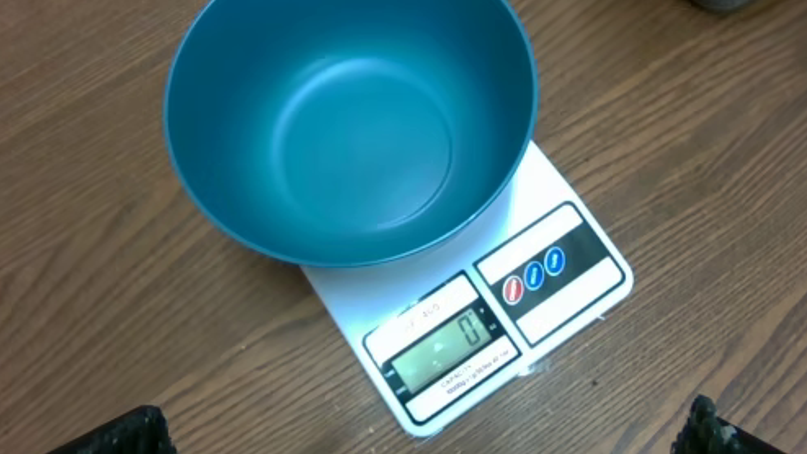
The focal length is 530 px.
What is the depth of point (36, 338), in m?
0.312
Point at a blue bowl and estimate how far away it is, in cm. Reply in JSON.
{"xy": [352, 95], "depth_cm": 30.7}
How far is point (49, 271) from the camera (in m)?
0.324
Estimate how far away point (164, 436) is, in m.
0.094
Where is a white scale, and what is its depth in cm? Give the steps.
Location: (453, 314)
Opposite edges: (357, 358), (587, 211)
Size in pixels = √((587 - 357)² + (358 - 211)²) = 273 px
True size ≈ 15.3 cm
Distance = focal length × true size / size in pixels = 530 × 15.3 / 273 = 29.7 cm
